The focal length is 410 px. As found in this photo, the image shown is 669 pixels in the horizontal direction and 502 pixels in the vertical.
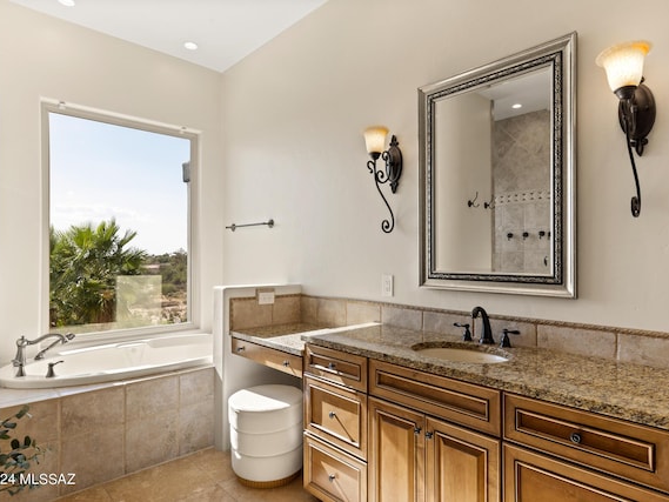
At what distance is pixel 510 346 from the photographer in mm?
1758

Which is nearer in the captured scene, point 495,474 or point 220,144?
point 495,474

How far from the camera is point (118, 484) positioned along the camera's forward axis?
2.34 metres

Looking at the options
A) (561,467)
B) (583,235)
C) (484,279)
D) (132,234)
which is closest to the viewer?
(561,467)

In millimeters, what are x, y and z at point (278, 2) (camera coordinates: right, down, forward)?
(-383, -1695, 2814)

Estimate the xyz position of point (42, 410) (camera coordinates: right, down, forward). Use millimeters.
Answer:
(-1519, 835, 2189)

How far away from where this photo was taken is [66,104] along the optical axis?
3.13m

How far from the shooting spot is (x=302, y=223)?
2.96m

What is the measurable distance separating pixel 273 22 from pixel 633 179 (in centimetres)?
264

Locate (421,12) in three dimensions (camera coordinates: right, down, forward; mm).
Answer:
(471, -1287, 2195)

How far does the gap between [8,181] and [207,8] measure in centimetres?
180

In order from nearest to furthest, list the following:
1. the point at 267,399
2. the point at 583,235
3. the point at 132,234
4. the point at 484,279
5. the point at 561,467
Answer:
the point at 561,467 < the point at 583,235 < the point at 484,279 < the point at 267,399 < the point at 132,234

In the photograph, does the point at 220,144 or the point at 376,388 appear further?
the point at 220,144

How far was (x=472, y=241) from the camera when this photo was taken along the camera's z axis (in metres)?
1.97

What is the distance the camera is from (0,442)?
205 cm

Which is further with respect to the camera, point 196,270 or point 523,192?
point 196,270

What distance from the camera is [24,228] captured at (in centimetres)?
291

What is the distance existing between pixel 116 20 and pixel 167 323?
2.41m

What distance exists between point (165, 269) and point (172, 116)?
1.33m

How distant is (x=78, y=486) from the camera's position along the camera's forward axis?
2.28 meters

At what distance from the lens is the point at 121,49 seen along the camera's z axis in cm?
333

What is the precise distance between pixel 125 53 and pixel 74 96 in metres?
0.55

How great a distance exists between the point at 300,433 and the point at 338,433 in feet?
1.79
